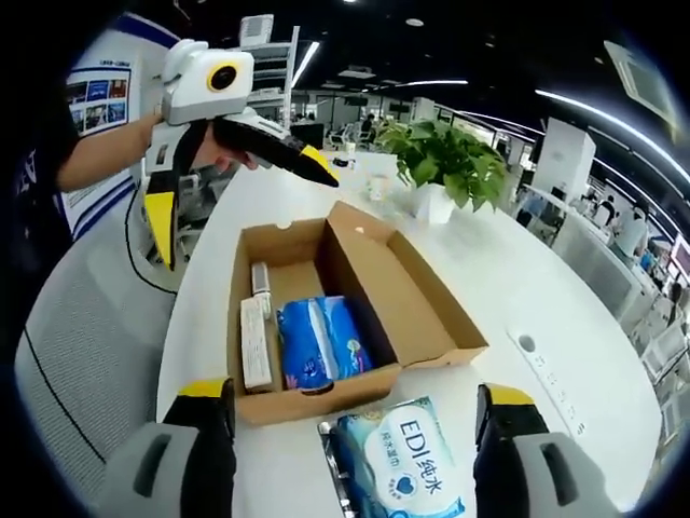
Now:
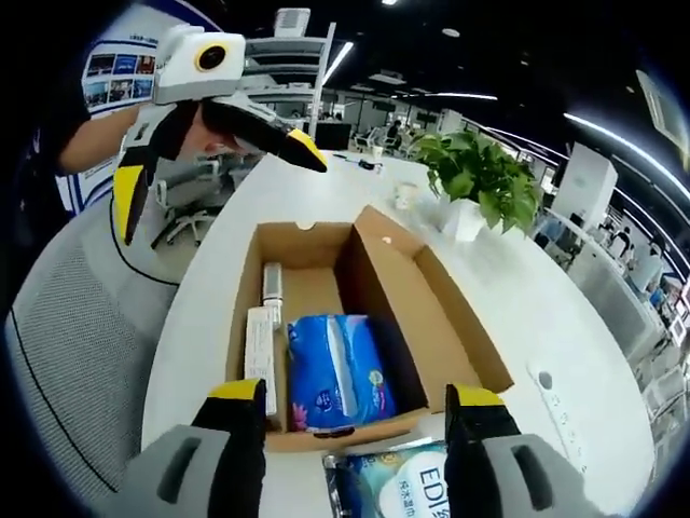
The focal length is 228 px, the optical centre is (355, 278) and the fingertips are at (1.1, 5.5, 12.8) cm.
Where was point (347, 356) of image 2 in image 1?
[327, 330]
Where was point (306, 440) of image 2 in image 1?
[297, 400]
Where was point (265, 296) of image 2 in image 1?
[255, 290]
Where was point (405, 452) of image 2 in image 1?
[386, 408]
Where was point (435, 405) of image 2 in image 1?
[404, 360]
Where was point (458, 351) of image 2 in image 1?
[433, 320]
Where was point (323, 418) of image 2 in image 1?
[310, 381]
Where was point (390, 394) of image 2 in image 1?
[367, 357]
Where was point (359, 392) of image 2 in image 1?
[339, 358]
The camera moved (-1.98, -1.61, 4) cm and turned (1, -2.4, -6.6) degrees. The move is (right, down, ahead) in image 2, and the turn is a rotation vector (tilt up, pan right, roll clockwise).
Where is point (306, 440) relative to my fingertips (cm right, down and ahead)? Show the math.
Match in image 1: (297, 400)
Lens distortion: too large to triangulate
Estimated depth ≈ 13.3 cm
Right of the camera ≈ -3.6 cm
Down from the camera ≈ 11.9 cm
Offset = (right, down, depth) − fingertips = (-3.6, 11.9, 13.3) − (1.1, 5.5, 12.8) = (-4.7, 6.4, 0.5) cm
Between the fingers? no
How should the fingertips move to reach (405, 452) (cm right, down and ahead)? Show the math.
Match in image 1: (386, 408)
Lens distortion: too large to triangulate
Estimated depth ≈ 14.8 cm
Right of the camera ≈ 4.2 cm
Down from the camera ≈ 14.7 cm
Offset = (right, down, depth) − fingertips = (4.2, 14.7, 14.8) − (1.1, 5.5, 12.8) = (3.1, 9.2, 2.0) cm
Between the fingers? no
